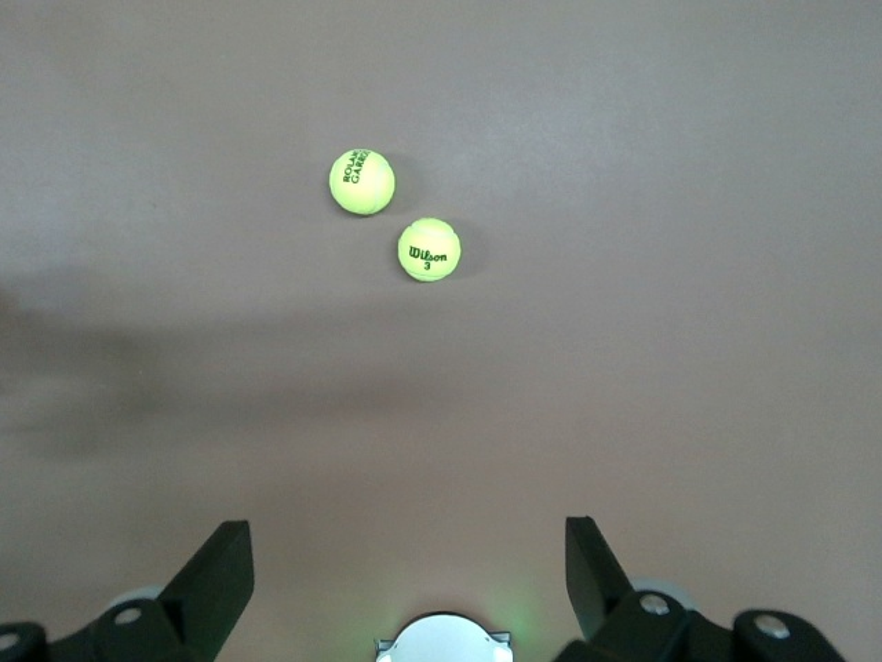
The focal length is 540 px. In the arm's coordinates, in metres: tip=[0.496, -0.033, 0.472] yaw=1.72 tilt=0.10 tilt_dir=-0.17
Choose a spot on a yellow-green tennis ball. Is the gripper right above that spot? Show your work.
Yellow-green tennis ball: pixel (363, 178)
Where the gripper would land: (442, 300)
Gap right in the image ≈ -0.077 m
Gap up in the image ≈ 0.136 m
Image right, in the arm's axes = (cos(yaw), sin(yaw)) = (cos(1.72), sin(1.72)) = (-0.149, 0.989)
Image up, in the arm's axes = (-sin(yaw), cos(yaw)) = (-0.989, -0.149)
Move = gap right · image right + gap up · image up = -0.077 · (-0.149, 0.989) + 0.136 · (-0.989, -0.149) = (-0.123, -0.096) m
Goal = tip + move = (0.496, -0.033) + (-0.123, -0.096) = (0.373, -0.129) m
Distance to move = √((-0.123)² + (-0.096)²) = 0.156 m
Lined up (within 0.02 m)? 0.156 ≥ 0.02, so no
